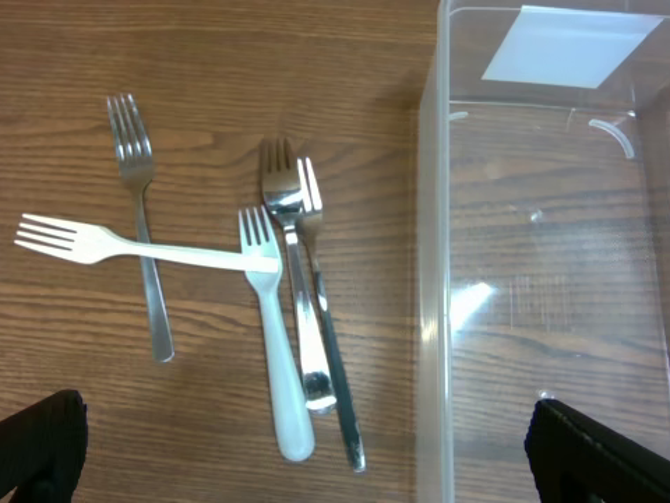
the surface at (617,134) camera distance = 34.2 centimetres
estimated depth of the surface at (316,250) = 30.8 centimetres
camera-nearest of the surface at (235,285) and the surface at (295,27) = the surface at (235,285)
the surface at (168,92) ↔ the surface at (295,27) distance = 11.1 centimetres
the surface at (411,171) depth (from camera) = 32.6 centimetres
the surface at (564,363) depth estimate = 29.9 centimetres
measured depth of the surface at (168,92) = 33.1 centimetres
